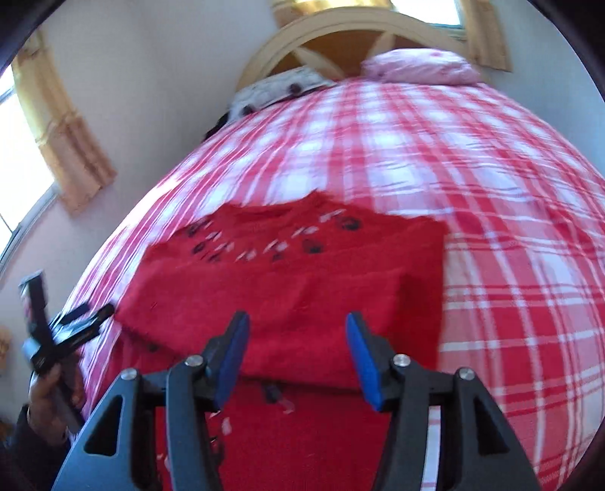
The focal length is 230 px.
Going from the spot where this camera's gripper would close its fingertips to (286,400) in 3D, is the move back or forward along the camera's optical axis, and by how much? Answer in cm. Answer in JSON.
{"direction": "forward", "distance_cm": 2.1}

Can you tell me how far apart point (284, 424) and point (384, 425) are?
7.1 centimetres

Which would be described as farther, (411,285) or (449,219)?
(449,219)

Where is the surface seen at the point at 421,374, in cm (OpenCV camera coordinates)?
(4.4, 4.0, 6.4)

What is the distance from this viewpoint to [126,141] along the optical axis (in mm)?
1180

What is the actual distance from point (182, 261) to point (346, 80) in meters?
1.370

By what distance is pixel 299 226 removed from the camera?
0.925ft

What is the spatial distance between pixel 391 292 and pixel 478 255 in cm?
11.8

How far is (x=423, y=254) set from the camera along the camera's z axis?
17.7 cm

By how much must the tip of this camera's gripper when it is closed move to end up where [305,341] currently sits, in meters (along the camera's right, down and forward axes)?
(0.007, 0.027, 0.040)

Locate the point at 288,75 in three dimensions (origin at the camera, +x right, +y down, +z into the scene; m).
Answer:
(-0.037, -0.992, 0.972)

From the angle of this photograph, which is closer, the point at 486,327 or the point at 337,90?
the point at 486,327

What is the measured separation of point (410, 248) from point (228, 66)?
192.6 centimetres

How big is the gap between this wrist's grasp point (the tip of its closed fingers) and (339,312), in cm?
5.6

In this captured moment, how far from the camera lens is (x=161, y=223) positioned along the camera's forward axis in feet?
1.535

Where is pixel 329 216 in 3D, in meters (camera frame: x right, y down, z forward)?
(0.041, -0.050, 0.275)

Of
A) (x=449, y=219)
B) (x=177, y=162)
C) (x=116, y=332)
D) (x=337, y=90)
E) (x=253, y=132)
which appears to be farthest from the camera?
(x=177, y=162)

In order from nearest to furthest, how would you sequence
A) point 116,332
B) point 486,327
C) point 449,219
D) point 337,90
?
point 486,327 → point 449,219 → point 116,332 → point 337,90

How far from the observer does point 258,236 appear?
29.2 cm

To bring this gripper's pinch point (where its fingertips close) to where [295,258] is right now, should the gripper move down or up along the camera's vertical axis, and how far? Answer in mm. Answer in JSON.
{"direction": "up", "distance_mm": 36}

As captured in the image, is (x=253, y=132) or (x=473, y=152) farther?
(x=253, y=132)

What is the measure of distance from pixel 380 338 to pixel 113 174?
1660 millimetres

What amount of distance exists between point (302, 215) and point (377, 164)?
0.160 meters

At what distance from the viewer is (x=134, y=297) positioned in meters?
0.254

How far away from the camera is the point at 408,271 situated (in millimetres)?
173

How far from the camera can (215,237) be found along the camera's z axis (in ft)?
1.065

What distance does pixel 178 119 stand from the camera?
5.246ft
